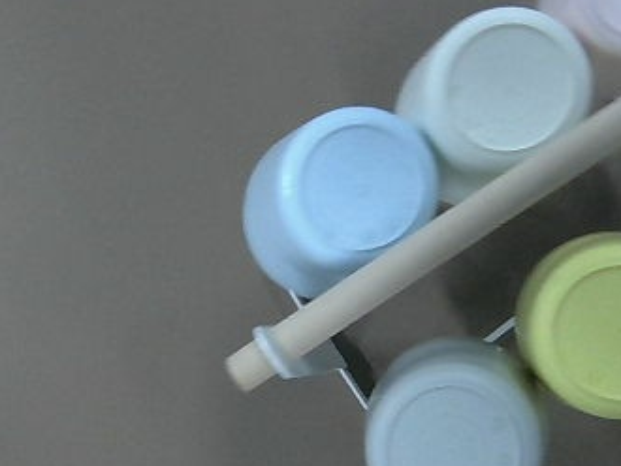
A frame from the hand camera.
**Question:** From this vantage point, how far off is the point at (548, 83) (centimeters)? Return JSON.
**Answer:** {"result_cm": 28.3}

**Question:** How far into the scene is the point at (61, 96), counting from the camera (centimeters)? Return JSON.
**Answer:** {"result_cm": 50.8}

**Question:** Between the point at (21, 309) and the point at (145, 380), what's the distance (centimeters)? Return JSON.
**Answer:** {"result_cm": 8.8}

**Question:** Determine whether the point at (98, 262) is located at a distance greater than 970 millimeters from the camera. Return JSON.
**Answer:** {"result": false}

